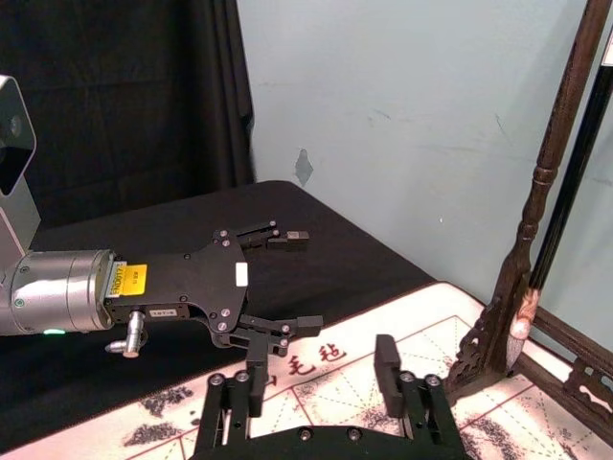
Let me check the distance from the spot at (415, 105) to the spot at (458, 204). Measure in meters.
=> approx. 0.127 meters
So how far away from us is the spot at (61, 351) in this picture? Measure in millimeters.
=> approx. 387 millimeters
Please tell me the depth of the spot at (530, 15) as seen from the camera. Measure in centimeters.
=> approx. 31.1 centimeters
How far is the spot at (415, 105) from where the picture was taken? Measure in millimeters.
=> approx. 443 millimeters
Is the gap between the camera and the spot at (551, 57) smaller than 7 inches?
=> no
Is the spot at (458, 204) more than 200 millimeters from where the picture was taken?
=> yes
